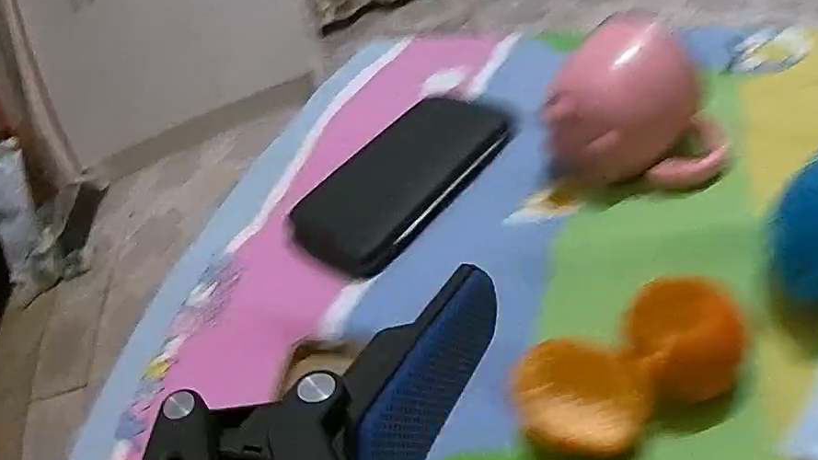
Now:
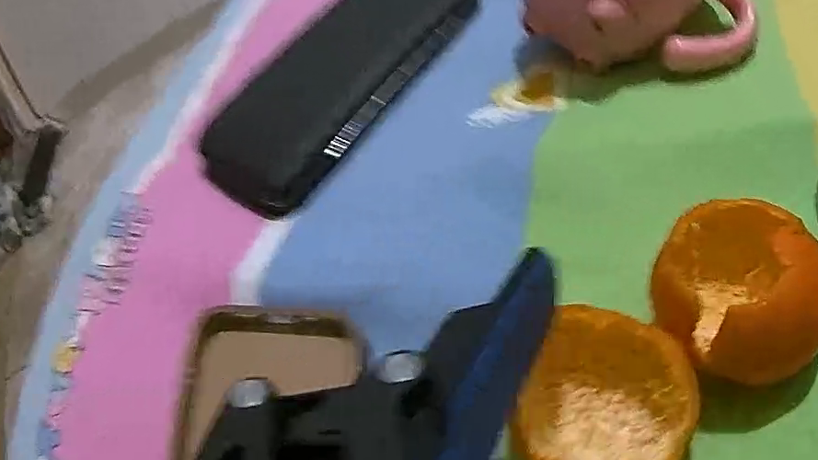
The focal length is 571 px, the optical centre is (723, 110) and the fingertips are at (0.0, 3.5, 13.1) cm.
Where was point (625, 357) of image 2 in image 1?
[596, 373]
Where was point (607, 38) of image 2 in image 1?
[609, 164]
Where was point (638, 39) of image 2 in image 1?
[632, 164]
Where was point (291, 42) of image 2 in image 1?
[360, 148]
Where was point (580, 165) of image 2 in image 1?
[583, 254]
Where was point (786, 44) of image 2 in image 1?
[749, 165]
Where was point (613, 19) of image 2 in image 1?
[613, 151]
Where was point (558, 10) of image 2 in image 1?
[574, 142]
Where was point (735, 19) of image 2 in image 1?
[711, 147]
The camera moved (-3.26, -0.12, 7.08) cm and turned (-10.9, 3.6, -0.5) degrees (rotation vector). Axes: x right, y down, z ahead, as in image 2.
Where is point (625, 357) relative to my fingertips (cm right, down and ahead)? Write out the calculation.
Match in image 1: (596, 373)
Lens distortion: too large to triangulate
Depth ≈ 11.5 cm
Right of the camera ≈ -2.1 cm
Down from the camera ≈ 5.4 cm
From the fingertips = (right, down, depth) - fingertips = (-2.1, 5.4, 11.5) - (0.0, 3.5, 13.1) = (-2.1, 1.9, -1.6) cm
Is that point where the fingertips would close? maybe
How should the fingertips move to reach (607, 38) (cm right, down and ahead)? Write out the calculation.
Match in image 1: (609, 164)
Lens distortion: small
Corrected for the turn = (609, 164) rotated by (10.9, -3.6, 0.5) degrees = (571, 54)
Parallax in x = 571 - 607 = -36 px
Pixels from centre = 571 - 723 = -152 px
Depth = (focal length · move right - pixels from centre · move ahead) / parallax = (571 · (-3.26) - (-152) · 7.08) / (-36) = (-1861.46 - (-1076.16)) / (-36) = -785.3 / (-36) = 21.8 cm
Right of the camera = (x - centre x) · depth / focal length = (607 - 723) · 21.8 / 571 = -4.4 cm
Down from the camera = (y - centre y) · depth / focal length = (38 - 110) · 21.8 / 571 = -2.7 cm
From the fingertips = (right, down, depth) - fingertips = (-4.4, -2.7, 21.8) - (0.0, 3.5, 13.1) = (-4.4, -6.2, 8.7) cm
Is that point where the fingertips would close? no
